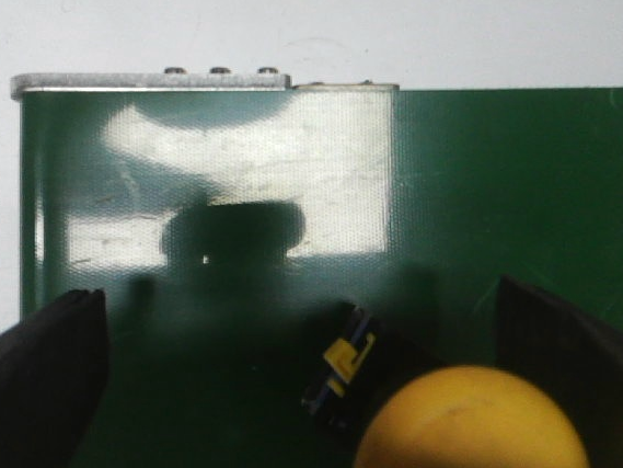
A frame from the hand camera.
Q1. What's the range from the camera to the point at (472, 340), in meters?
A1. 0.161 meters

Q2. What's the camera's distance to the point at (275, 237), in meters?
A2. 0.155 meters

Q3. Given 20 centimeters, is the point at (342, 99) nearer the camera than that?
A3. yep

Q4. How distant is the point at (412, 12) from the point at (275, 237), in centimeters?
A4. 13.5 centimeters

